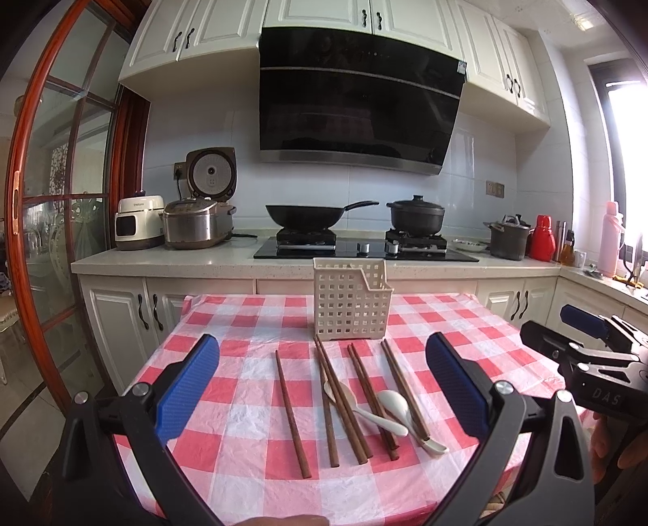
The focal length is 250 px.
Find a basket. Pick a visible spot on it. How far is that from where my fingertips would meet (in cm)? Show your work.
Where the fingertips would meet: at (322, 331), depth ≈ 13.1 cm
Basket: at (352, 289), depth ≈ 44.8 cm
Ahead = object depth - fingertip depth = 44.8 - 13.1 = 31.7 cm
Right of the fingertips ≈ 5.2 cm
Down from the fingertips ≈ 0.7 cm
Total distance = √(ahead² + right² + down²) = √(31.7² + 5.2² + 0.7²) = 32.1 cm
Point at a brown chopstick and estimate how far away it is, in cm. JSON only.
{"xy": [302, 459], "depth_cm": 21.0}
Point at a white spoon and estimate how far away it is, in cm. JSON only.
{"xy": [399, 430], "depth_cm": 21.1}
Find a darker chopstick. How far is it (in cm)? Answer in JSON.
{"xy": [359, 366], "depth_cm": 38.7}
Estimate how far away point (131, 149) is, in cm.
98.5
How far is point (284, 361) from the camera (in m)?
0.403
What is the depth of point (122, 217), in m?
0.773
